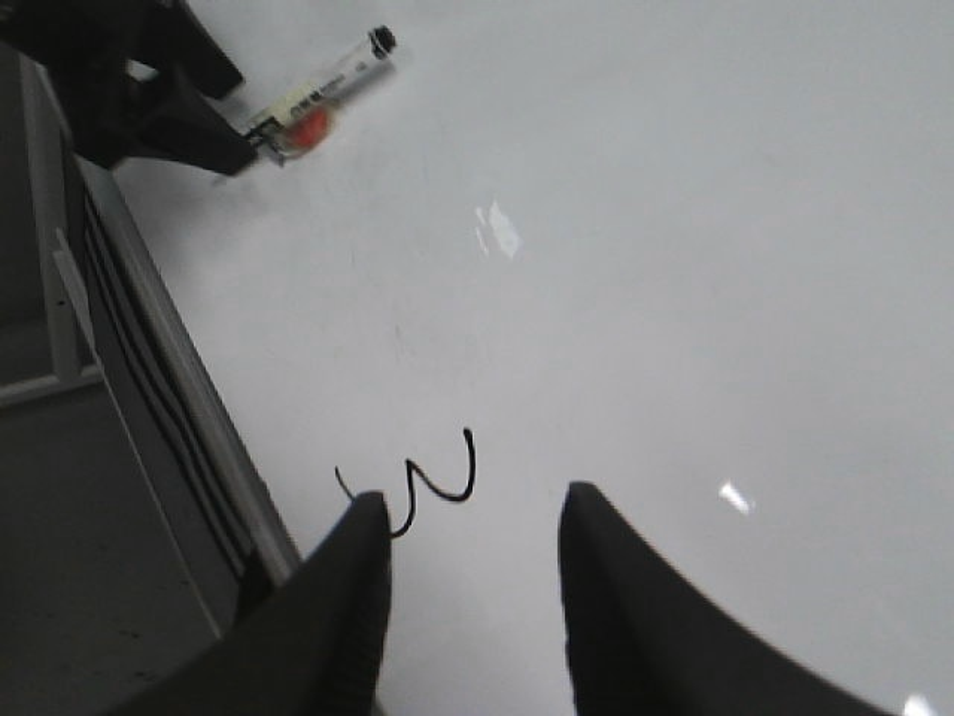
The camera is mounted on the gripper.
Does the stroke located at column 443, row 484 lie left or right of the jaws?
left

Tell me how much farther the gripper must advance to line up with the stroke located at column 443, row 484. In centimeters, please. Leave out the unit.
20.7

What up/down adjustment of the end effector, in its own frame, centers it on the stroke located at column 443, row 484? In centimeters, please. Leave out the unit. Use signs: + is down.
11.7

